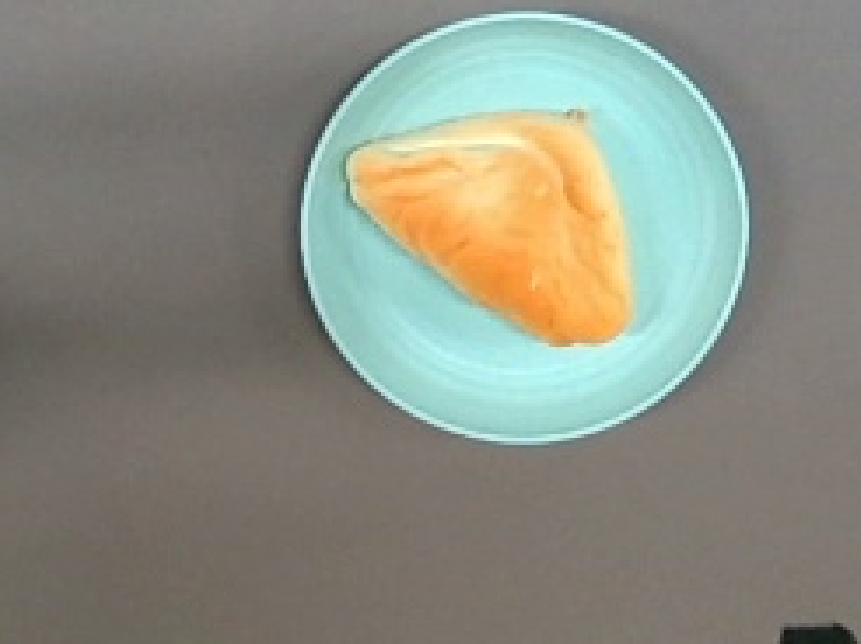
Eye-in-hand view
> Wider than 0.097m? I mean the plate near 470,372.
Yep.
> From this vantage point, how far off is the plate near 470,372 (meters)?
0.627m.
